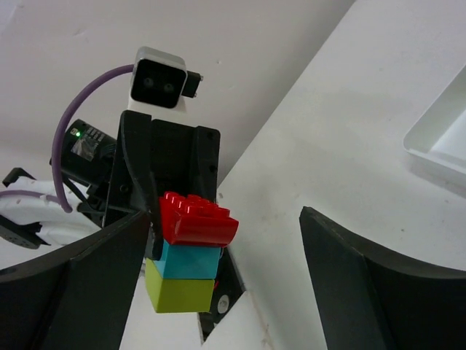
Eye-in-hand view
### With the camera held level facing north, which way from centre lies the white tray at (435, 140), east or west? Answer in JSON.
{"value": "east"}

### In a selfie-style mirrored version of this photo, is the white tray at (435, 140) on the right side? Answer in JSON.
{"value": "no"}

